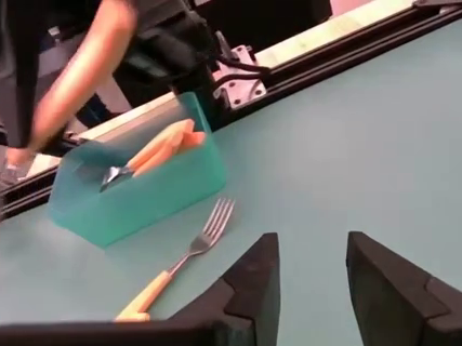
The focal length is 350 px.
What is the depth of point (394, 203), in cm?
30.0
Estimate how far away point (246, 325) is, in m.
0.056
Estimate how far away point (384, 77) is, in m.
0.428
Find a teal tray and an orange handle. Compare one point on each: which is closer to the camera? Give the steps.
Teal tray: pixel (104, 215), depth ≈ 37.3 cm
Orange handle: pixel (149, 296), depth ≈ 30.7 cm
Depths: 30.7 < 37.3
Closer: orange handle
